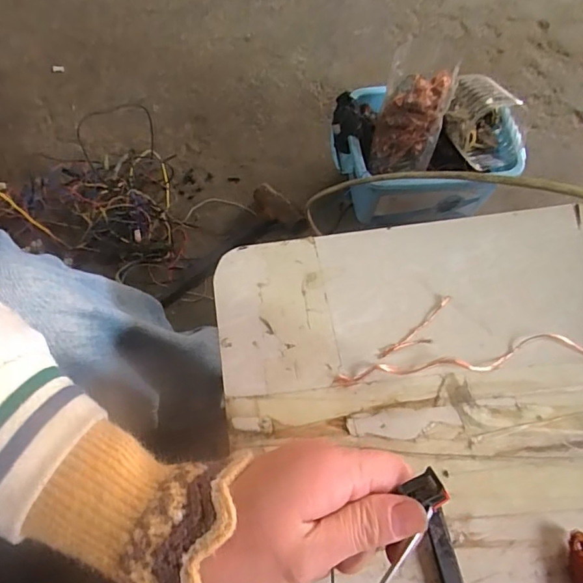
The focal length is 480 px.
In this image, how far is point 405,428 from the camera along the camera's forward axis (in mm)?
306

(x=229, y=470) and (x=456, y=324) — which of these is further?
(x=456, y=324)

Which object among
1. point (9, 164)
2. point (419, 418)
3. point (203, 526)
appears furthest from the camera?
point (9, 164)

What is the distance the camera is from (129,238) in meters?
0.81

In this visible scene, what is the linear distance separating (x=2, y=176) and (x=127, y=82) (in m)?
0.32

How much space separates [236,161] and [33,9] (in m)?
0.61

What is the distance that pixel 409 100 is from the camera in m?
0.66

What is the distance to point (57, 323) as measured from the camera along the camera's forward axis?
319 mm

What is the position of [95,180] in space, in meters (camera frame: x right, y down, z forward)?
(-0.333, -0.188, 0.817)

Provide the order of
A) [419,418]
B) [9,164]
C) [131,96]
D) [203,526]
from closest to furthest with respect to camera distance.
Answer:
1. [203,526]
2. [419,418]
3. [9,164]
4. [131,96]

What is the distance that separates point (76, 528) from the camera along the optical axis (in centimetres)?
19.5

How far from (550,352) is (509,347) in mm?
28

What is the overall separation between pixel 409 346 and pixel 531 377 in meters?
0.08

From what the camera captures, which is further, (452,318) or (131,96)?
(131,96)

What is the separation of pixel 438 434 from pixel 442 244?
0.14 metres

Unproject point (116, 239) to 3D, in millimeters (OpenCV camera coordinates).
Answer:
(-294, -87, 808)

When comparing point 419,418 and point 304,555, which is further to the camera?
point 419,418

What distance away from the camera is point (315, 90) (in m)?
1.01

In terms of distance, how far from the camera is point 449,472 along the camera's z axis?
297 mm

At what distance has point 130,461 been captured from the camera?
0.21m

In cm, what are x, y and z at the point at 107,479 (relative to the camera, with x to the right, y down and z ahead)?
(-7.7, 7.9, 20.3)

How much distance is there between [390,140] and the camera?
706 millimetres

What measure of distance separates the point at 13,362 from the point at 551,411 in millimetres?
312
